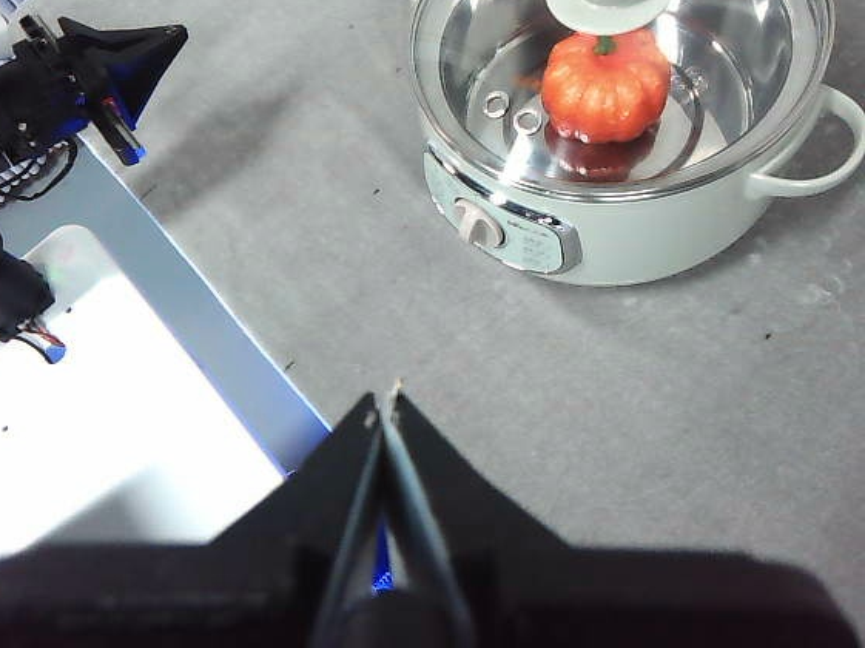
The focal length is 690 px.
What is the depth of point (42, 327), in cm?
58.5
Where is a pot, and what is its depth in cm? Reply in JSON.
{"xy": [603, 238], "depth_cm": 40.7}
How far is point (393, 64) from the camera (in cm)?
62.2
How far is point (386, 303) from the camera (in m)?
0.527
